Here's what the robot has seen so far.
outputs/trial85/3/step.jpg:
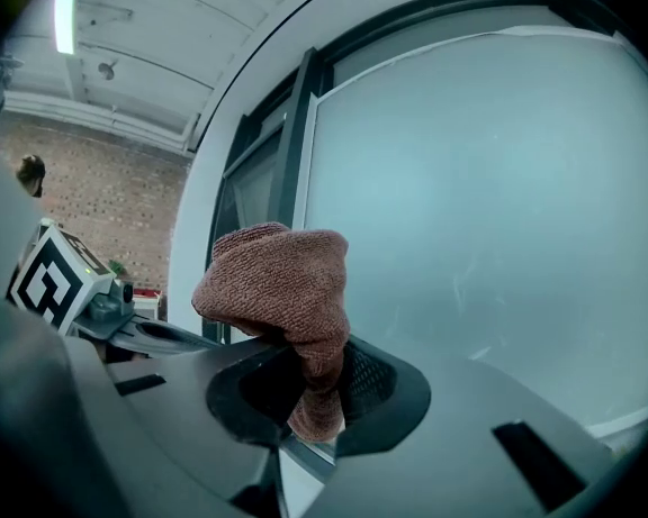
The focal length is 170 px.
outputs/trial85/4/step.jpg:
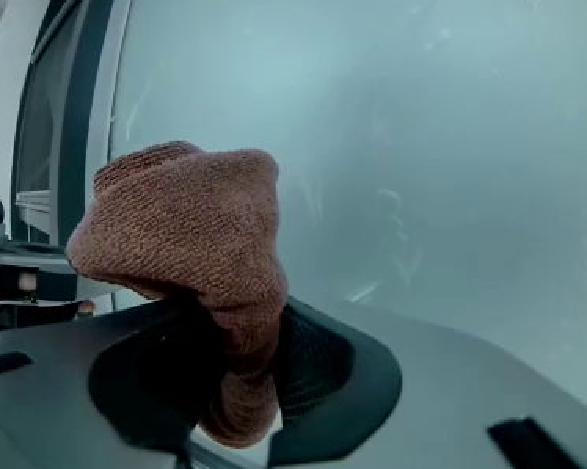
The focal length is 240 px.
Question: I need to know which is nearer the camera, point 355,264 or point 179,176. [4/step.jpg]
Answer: The closer one is point 179,176.

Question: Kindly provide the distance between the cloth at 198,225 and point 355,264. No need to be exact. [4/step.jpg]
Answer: Approximately 22 centimeters.

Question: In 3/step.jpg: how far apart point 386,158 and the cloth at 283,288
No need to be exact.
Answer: ~50 centimeters

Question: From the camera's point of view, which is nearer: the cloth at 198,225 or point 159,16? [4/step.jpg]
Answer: the cloth at 198,225

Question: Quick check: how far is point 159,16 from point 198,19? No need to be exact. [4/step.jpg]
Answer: It's about 16 centimeters.

